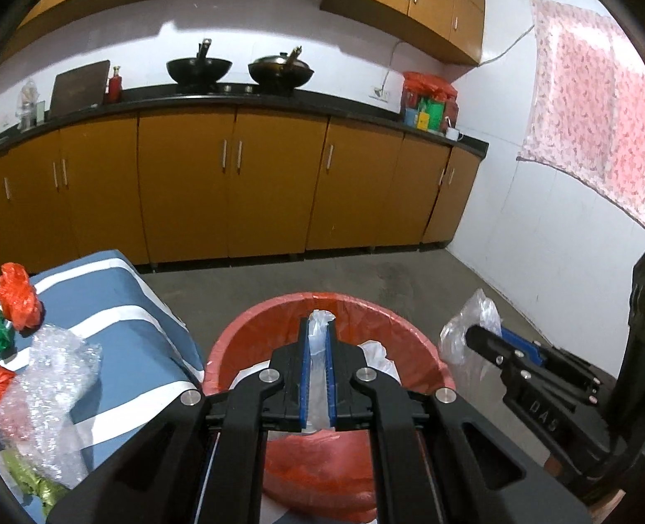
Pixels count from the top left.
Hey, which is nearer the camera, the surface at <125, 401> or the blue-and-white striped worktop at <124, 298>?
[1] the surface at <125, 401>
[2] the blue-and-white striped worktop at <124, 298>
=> [1] the surface at <125, 401>
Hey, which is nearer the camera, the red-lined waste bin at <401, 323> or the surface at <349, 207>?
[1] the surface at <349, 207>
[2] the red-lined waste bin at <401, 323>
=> [2] the red-lined waste bin at <401, 323>
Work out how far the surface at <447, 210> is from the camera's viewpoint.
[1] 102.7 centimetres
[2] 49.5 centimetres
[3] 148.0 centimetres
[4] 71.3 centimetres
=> [3] 148.0 centimetres
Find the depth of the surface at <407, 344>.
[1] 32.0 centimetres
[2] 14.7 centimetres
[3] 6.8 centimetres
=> [1] 32.0 centimetres
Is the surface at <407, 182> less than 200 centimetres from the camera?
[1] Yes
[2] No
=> [1] Yes
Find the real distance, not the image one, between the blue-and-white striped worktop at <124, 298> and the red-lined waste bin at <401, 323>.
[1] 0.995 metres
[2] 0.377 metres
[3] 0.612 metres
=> [2] 0.377 metres
